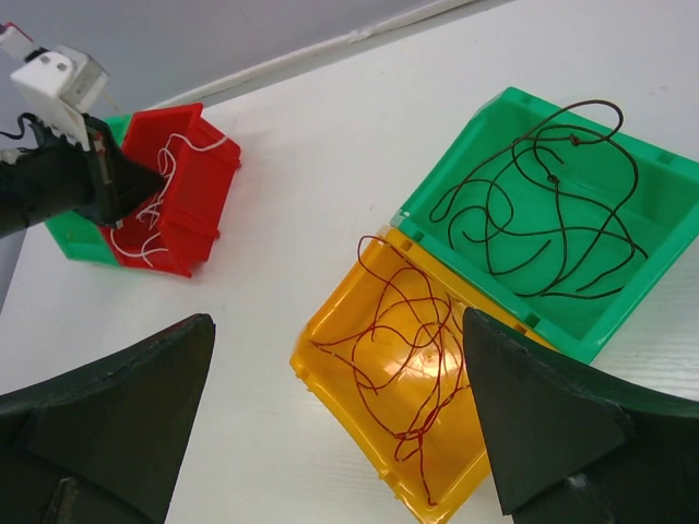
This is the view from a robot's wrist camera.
[INFO] nearest pick (point 533,492, point 546,235): Point 533,492
[INFO] more distant: point 347,56 or point 299,360: Point 347,56
[INFO] distance camera to point 79,464: 7.6 centimeters
[INFO] point 252,58 z distance from camera: 55.9 centimeters
[INFO] depth to point 449,236: 35.0 centimeters
